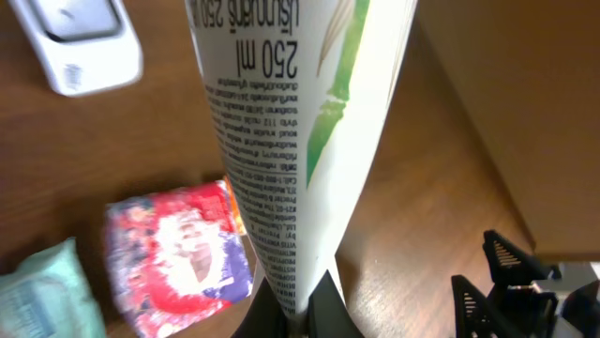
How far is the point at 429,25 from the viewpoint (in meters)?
0.813

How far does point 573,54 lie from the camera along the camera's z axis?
0.624 m

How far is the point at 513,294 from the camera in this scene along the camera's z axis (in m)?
0.384

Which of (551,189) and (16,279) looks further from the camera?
(551,189)

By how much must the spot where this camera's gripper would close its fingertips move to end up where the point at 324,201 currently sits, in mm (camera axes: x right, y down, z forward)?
(6, -27, -28)

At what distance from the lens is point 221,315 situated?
357 millimetres

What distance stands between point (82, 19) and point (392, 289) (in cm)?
55.0

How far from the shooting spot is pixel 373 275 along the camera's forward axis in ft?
1.615

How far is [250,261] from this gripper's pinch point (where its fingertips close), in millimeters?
312

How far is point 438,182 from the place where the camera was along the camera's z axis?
0.662 m

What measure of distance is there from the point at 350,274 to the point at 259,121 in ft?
1.479

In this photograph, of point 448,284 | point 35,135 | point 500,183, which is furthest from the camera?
point 500,183

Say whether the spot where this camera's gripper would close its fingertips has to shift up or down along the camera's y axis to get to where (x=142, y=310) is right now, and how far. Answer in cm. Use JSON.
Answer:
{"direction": "down", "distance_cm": 9.2}

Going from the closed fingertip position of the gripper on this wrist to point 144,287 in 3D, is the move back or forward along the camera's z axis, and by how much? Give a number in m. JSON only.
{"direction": "forward", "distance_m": 0.180}

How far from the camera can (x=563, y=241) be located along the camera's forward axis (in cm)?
77.0

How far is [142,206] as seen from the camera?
0.297 m

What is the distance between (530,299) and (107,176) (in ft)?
1.700

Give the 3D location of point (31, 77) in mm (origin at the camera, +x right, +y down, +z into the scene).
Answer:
(-292, -100, 326)

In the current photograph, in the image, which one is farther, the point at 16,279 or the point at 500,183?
the point at 500,183

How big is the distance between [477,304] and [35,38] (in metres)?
0.513

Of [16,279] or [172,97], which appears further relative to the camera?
[172,97]

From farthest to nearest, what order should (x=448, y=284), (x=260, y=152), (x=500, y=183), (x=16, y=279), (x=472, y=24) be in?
1. (x=500, y=183)
2. (x=472, y=24)
3. (x=448, y=284)
4. (x=16, y=279)
5. (x=260, y=152)

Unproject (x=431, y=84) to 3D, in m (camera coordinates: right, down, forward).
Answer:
(0.333, -0.219, 0.773)

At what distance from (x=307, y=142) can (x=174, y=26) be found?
0.461 metres

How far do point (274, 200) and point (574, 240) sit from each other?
0.984m

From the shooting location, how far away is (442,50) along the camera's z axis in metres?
0.814

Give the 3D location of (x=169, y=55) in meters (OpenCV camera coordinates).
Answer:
(-0.182, -0.157, 0.417)
